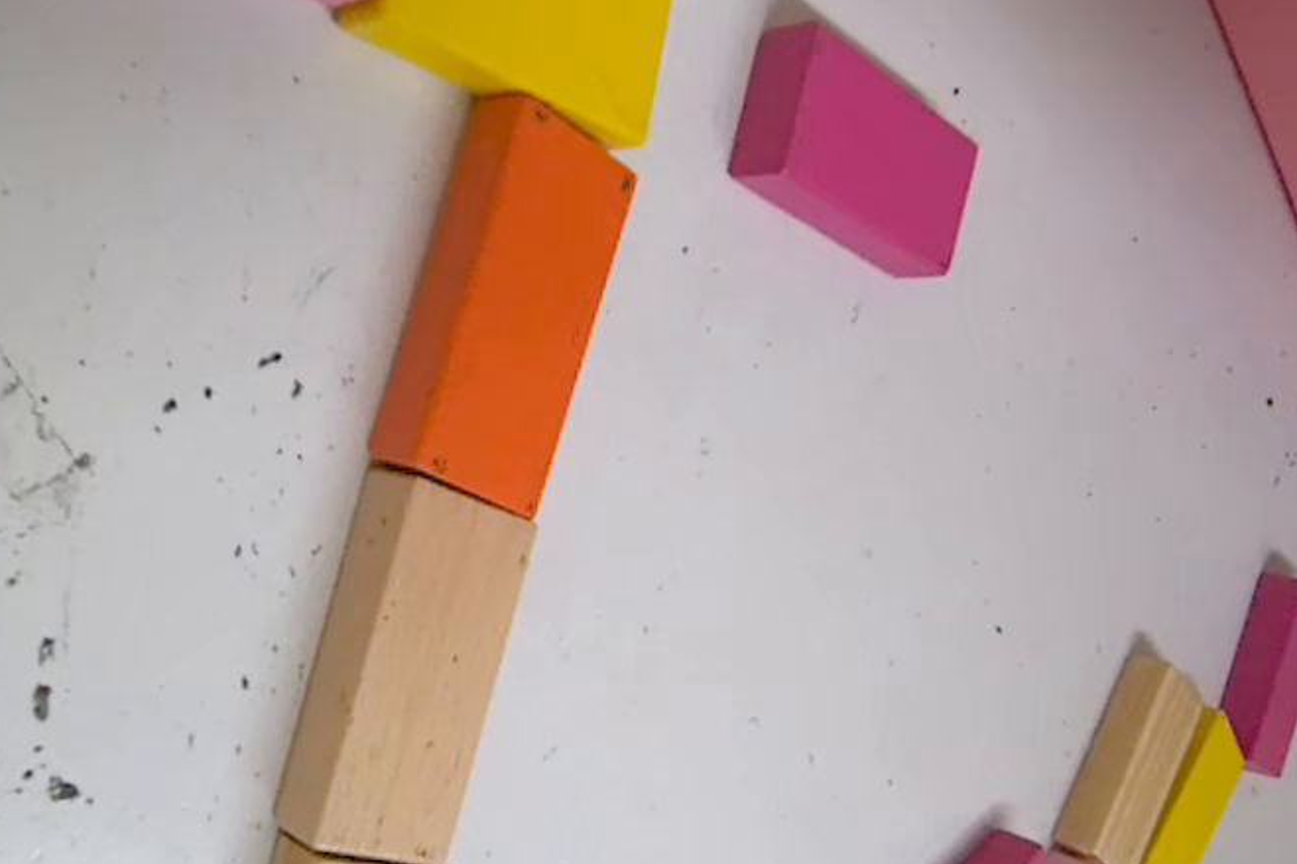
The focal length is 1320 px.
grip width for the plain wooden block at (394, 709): 3.1 centimetres
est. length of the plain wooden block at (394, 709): 5.9 centimetres
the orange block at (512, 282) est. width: 3.1 centimetres
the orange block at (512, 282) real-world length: 6.0 centimetres
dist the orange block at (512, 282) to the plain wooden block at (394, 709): 6.9 centimetres
